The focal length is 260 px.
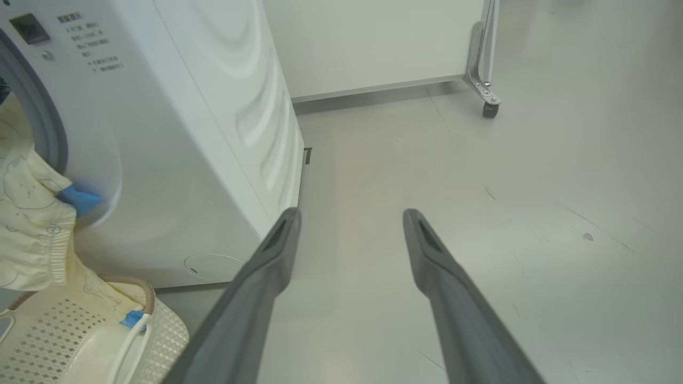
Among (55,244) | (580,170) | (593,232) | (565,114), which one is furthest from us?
(565,114)

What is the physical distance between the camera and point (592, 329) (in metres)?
0.395

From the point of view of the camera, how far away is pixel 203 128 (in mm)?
293

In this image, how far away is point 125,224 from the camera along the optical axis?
370mm

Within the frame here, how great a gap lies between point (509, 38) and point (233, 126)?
1475mm

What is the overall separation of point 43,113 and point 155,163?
120mm

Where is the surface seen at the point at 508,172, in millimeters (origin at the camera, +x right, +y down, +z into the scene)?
(430, -48, 653)

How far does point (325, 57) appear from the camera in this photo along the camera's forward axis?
0.818 metres

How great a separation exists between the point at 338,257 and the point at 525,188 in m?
0.470

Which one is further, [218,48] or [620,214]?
[620,214]

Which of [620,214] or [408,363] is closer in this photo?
[408,363]

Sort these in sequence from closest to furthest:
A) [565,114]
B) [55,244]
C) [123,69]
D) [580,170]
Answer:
[123,69]
[55,244]
[580,170]
[565,114]

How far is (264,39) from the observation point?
54.4 centimetres

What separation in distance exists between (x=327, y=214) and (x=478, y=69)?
74.4 centimetres

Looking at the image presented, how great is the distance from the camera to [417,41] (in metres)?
0.810

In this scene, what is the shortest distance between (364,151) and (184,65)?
57.4 centimetres

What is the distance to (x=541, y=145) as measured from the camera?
69.9cm

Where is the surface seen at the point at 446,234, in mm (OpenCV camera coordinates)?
(231, 93, 554)

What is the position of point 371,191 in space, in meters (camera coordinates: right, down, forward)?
(0.084, 0.002, 0.672)

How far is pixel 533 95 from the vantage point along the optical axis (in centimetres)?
87.1

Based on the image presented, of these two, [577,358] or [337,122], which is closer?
[577,358]

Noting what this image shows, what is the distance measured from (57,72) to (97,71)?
0.059 m

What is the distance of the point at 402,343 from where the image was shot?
42.6 centimetres
